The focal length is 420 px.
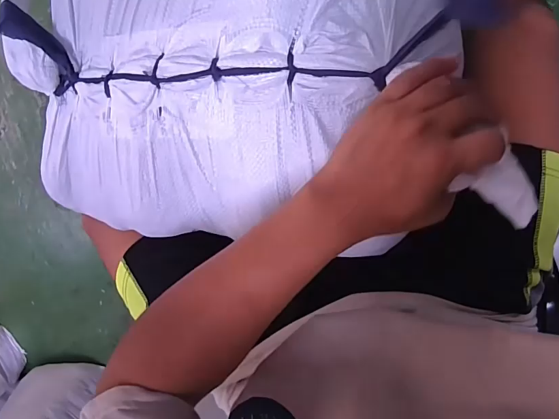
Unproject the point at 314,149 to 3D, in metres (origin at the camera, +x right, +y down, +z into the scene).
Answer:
(0.027, -0.047, 0.322)

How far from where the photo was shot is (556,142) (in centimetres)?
33.8

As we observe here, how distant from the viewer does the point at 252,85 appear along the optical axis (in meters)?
0.316

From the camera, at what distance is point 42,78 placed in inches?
14.40

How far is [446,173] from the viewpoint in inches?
9.54

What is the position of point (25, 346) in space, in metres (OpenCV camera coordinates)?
(-1.250, 0.667, 1.665)

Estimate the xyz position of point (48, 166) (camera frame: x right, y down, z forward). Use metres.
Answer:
(-0.266, -0.040, 0.424)

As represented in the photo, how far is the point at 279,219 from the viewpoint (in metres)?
0.280

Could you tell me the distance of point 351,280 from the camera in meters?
1.022

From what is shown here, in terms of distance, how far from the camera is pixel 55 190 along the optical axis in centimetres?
43.1

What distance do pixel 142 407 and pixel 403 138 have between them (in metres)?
0.248

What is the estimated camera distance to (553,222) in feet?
1.168

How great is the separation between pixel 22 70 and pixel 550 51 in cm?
55.7

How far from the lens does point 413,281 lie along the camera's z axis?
39.28 inches
